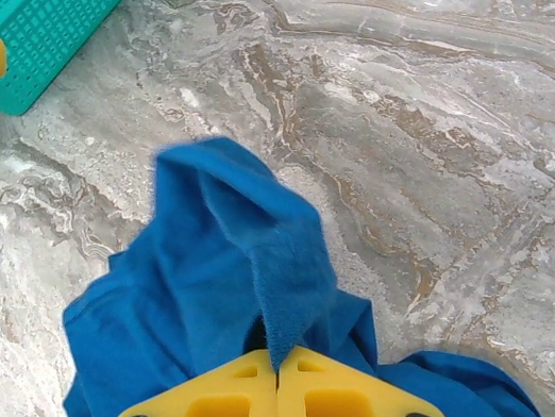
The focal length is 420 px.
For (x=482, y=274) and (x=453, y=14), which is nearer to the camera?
(x=482, y=274)

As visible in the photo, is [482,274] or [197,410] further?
[482,274]

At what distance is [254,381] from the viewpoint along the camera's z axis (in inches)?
2.95

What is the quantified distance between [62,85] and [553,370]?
540mm

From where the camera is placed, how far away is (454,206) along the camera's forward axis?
350 millimetres

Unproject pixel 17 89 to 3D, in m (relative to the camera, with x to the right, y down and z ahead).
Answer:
(-0.273, -0.125, 0.429)

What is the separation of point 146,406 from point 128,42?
500 millimetres

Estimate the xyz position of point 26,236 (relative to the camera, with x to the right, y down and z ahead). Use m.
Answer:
(-0.243, 0.027, 0.394)

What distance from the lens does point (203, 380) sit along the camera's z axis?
0.247 ft

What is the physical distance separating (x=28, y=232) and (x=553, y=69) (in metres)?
0.524

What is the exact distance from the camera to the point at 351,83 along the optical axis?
0.416m

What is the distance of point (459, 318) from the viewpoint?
0.314m

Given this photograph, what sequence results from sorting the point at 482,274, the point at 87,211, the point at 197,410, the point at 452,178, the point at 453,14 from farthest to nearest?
the point at 453,14, the point at 87,211, the point at 452,178, the point at 482,274, the point at 197,410

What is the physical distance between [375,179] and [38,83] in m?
0.377

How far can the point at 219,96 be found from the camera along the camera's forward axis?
0.433 m

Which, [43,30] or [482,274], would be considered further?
[43,30]

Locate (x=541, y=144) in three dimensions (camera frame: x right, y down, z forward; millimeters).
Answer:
(230, -56, 362)

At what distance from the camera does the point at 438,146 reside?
375mm

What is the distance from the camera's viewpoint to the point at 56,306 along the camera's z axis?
360 mm

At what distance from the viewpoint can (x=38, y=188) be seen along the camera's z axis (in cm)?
41.6

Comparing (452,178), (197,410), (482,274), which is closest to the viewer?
(197,410)

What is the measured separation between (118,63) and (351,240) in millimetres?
335

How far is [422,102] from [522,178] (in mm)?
111
